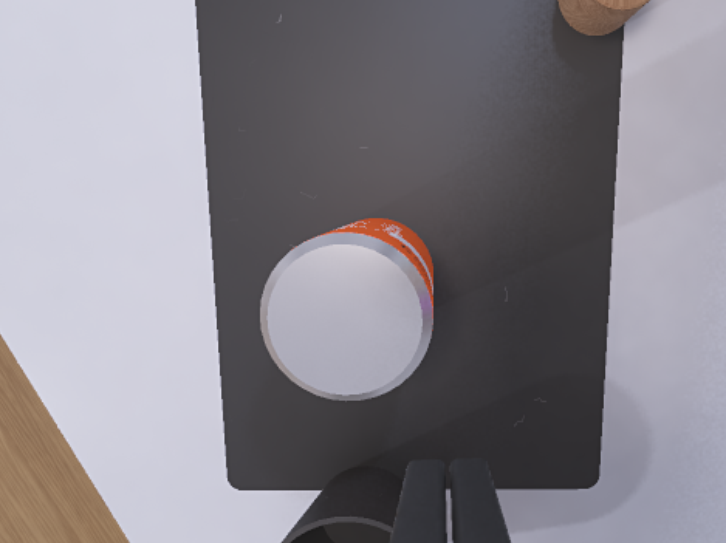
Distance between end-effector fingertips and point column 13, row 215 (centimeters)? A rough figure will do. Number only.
34
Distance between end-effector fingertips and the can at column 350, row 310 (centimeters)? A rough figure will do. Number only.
11
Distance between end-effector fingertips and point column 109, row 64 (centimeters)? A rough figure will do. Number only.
32
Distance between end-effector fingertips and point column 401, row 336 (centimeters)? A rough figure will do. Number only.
11
